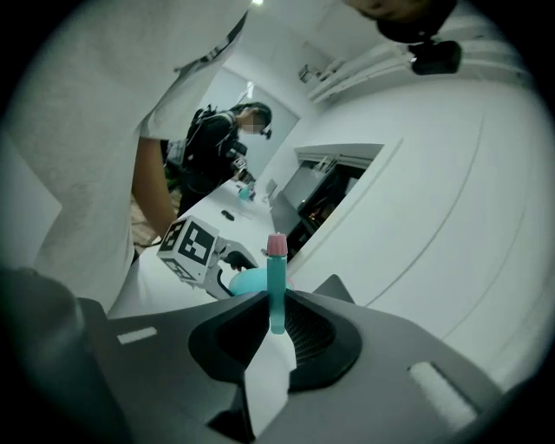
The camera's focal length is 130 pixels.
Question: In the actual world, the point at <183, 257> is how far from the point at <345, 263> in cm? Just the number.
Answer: 69.6

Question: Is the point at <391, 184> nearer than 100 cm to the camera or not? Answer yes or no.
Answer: Yes.

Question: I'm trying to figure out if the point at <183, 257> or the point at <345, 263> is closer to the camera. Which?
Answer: point at <183, 257>

